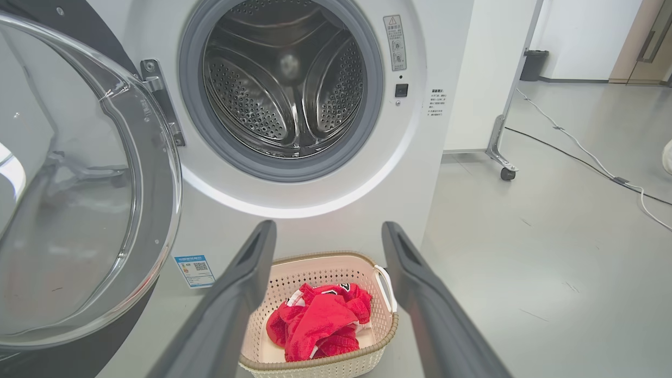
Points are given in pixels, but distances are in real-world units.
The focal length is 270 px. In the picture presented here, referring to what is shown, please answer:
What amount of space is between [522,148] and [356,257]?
129.7 cm

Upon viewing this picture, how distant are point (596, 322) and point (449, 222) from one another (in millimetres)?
420

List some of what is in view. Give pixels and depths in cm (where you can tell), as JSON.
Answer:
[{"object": "white washing machine", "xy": [323, 211], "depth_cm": 55.1}, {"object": "red clothes", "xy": [318, 325], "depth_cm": 42.5}, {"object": "cable", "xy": [582, 160]}, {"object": "cream basket", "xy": [312, 370], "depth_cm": 37.5}]

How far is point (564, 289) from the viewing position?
0.654 m

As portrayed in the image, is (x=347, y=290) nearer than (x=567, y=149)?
Yes

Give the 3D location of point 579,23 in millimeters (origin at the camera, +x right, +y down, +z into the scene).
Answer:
(2333, -1587, 2400)

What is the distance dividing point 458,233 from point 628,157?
1.235 metres

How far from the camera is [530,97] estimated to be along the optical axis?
2237mm

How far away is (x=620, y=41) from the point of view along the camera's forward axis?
2492mm

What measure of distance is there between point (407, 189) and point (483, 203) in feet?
1.906

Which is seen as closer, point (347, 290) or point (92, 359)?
point (92, 359)

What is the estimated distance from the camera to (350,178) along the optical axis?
536 mm

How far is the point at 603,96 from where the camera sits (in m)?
2.300

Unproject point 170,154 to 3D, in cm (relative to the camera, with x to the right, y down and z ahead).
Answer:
(-19.9, -4.1, 31.5)

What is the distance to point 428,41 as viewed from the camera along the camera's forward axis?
1.297 ft

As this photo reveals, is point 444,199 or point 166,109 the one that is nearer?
point 166,109

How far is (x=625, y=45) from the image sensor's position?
2.532 meters

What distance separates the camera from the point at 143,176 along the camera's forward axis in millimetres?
326
